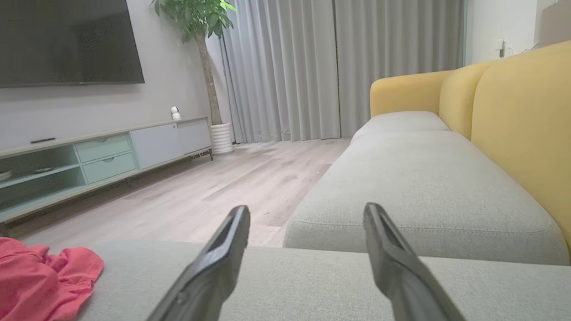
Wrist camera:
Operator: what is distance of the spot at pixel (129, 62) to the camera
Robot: Looks like 271.5 cm.
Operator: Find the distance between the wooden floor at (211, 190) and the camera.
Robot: Approximately 213.1 cm.
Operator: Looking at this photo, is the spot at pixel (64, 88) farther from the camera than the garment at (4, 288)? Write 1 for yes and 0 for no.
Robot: 1
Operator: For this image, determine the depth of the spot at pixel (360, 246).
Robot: That's 55.9 cm.
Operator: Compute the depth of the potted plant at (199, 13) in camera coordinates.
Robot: Around 327.7 cm.
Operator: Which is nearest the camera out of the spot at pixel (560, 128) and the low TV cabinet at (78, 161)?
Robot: The spot at pixel (560, 128) sits closer.
